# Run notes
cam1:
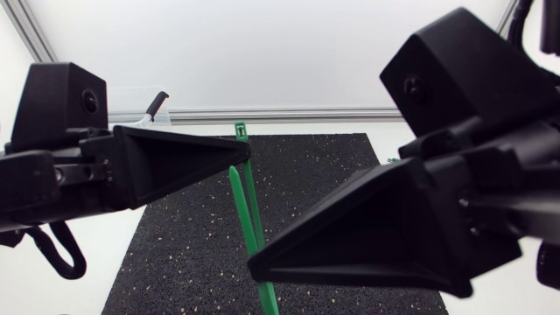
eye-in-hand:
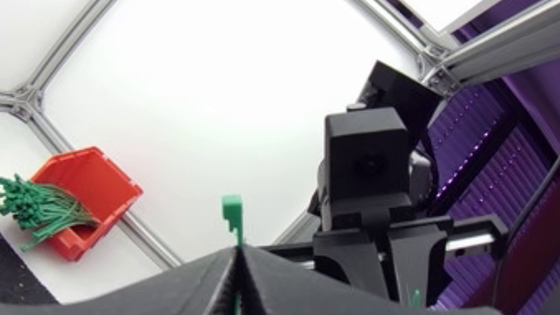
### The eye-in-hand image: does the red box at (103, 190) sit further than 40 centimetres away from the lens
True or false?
True.

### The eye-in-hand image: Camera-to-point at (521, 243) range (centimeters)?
Approximately 205.4 centimetres.

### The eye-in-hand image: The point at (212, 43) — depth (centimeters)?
Approximately 80.9 centimetres.

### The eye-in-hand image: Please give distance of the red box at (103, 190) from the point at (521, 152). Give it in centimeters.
Approximately 283.9 centimetres.

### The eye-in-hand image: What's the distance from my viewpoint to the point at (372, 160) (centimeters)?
Approximately 19.6 centimetres.

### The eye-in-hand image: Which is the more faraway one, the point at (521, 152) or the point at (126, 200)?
The point at (521, 152).

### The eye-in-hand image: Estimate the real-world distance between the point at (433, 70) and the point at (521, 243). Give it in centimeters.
Approximately 195.9 centimetres.

